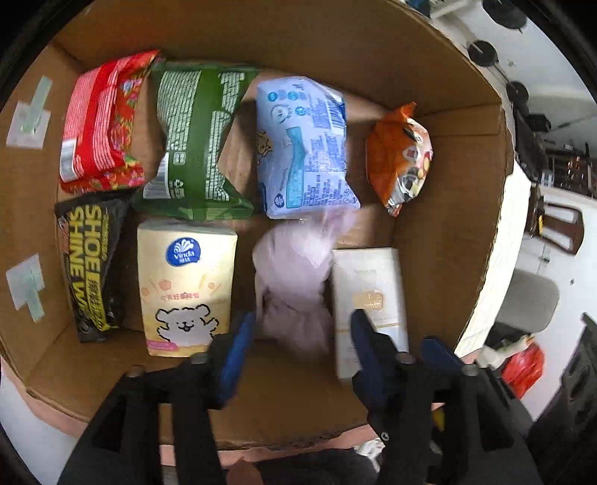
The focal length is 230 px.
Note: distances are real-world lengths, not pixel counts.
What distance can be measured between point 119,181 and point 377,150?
0.625ft

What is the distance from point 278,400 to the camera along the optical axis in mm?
135

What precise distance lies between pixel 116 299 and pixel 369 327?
17.8 cm

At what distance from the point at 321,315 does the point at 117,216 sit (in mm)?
166

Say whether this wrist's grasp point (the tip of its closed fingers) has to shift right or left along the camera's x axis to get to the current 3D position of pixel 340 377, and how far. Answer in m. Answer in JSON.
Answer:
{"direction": "right", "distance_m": 0.031}

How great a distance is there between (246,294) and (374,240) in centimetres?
12.6

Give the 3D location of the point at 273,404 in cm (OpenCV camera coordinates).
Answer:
(-1.9, 10.2, 13.0)

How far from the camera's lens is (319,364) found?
17.7 centimetres

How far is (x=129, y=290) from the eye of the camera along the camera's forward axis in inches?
5.84

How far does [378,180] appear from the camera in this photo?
0.514 feet

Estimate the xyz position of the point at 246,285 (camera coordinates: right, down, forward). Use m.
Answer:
(-0.045, 0.025, 0.182)

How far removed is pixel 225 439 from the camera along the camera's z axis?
3.77 inches

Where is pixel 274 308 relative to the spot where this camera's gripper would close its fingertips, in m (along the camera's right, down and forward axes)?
(-0.018, 0.002, 0.020)

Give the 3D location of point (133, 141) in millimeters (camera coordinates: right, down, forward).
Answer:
(-123, -84, 118)

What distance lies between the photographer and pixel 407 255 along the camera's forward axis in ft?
0.636

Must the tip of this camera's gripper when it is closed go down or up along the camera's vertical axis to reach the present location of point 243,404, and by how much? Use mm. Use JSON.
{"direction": "down", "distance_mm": 66}

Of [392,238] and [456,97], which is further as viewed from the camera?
[392,238]

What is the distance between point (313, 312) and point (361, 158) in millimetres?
133

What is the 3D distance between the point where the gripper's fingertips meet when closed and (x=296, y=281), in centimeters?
2.5

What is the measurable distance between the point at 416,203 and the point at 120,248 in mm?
254

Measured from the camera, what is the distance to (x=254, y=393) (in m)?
0.138

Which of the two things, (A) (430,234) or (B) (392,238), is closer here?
(A) (430,234)

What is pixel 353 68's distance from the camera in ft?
0.398

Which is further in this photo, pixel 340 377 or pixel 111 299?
pixel 340 377

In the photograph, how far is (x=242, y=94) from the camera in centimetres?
11.8
